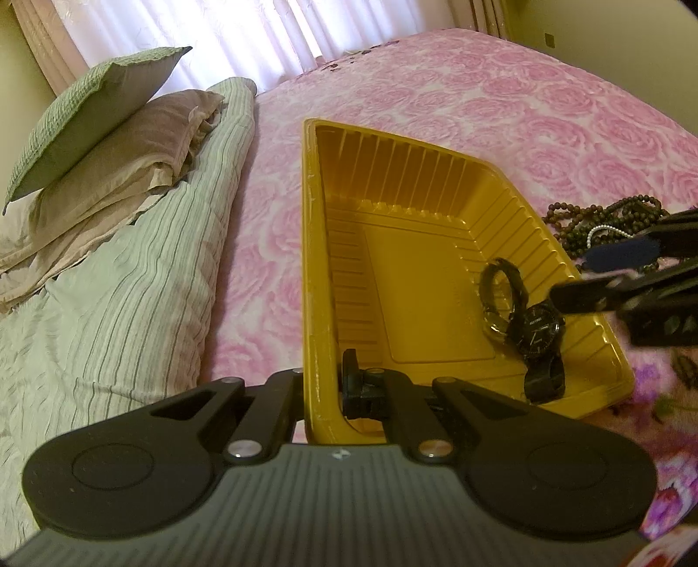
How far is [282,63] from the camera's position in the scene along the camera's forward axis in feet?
4.965

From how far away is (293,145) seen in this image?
0.644 metres

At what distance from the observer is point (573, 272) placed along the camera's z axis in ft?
0.664

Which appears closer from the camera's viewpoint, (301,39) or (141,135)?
(141,135)

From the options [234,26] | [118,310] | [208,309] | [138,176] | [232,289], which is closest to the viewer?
[118,310]

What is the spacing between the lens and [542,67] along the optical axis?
0.524m

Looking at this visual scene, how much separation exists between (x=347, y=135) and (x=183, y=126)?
18.24 inches

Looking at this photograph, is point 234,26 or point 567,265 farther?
point 234,26

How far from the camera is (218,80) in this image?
1.523 meters

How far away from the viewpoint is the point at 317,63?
1522mm

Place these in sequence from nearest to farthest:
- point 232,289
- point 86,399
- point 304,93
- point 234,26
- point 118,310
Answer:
point 86,399
point 118,310
point 232,289
point 304,93
point 234,26

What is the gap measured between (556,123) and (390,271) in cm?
40.9

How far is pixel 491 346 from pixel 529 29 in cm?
227.7

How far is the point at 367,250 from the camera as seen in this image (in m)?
0.259

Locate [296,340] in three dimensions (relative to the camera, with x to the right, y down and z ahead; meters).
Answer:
(-0.043, 0.061, 0.304)

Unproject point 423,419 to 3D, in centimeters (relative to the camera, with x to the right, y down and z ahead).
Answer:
(1.9, 3.3, 6.8)

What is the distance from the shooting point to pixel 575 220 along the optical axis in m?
0.261

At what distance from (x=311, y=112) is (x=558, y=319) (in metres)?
0.763

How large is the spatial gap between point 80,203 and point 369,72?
0.847 m

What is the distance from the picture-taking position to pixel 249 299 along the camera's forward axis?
0.368m

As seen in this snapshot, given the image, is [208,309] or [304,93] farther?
[304,93]

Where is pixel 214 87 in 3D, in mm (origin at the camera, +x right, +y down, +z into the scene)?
(-464, -694, 982)

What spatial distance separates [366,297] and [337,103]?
695 millimetres
